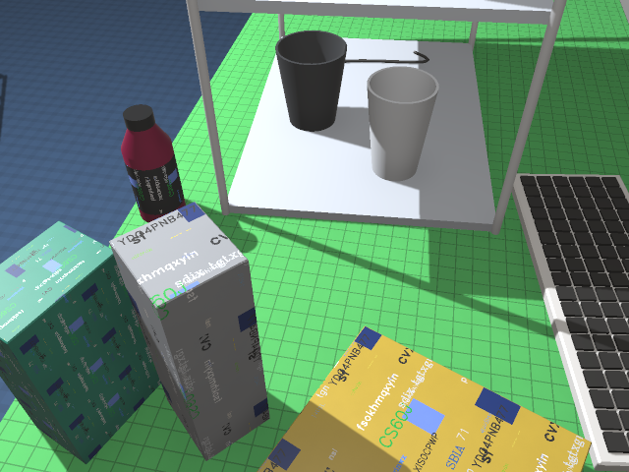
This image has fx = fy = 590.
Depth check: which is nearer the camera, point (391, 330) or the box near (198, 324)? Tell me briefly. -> The box near (198, 324), by the look of it.
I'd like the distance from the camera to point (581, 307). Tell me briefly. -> Around 56.7 cm.
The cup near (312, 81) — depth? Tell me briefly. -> I'd say 71.8 cm.
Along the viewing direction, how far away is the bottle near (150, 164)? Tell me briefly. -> Around 61.7 cm.
